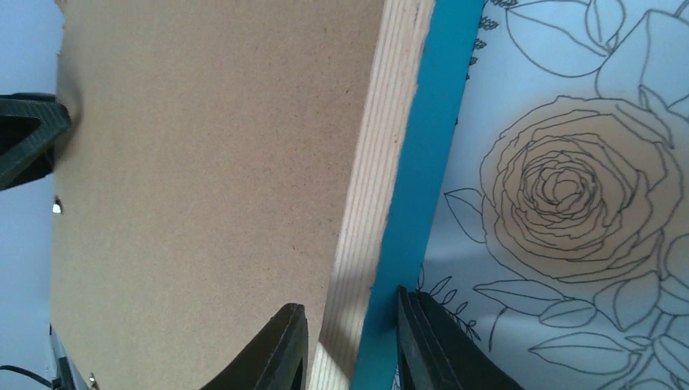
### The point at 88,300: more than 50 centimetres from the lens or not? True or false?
false

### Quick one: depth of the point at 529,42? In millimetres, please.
About 78 millimetres from the camera.

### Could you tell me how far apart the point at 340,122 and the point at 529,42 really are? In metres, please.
I'd say 0.051 metres.

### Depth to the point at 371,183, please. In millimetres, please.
About 86 millimetres.

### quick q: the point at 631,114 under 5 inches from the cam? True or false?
true

